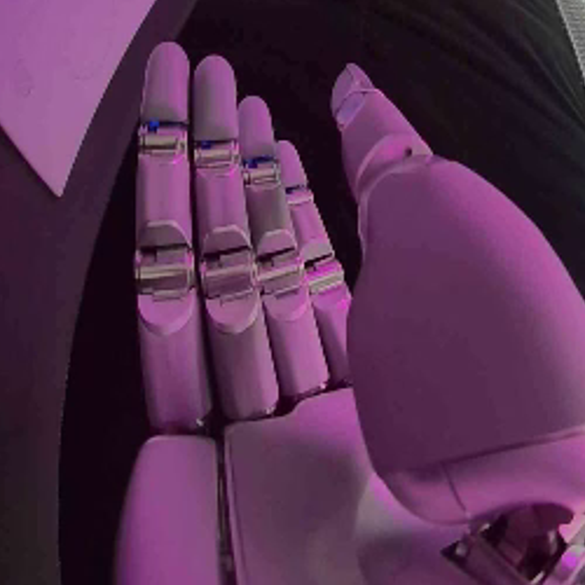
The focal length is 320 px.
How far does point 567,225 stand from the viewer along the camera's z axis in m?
0.821

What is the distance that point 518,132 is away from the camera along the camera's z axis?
0.848m

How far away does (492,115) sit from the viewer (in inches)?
32.81

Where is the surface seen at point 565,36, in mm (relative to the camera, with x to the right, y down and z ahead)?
(1546, -1154, 1089)

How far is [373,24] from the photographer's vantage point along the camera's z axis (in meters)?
0.800

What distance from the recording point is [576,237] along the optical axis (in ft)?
2.687

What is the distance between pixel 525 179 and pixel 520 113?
0.245 metres

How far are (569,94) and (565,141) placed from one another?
328mm

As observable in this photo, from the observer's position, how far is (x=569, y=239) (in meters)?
0.812

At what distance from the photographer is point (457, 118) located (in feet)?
2.635

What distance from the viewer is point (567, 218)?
0.825 m

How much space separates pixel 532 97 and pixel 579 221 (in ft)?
1.505

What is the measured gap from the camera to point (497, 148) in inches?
32.04

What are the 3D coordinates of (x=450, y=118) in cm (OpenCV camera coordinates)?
(46.3, -41.2, 79.7)

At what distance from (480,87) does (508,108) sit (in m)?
0.137

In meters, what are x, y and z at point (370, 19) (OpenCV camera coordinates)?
(0.213, -0.671, 0.802)
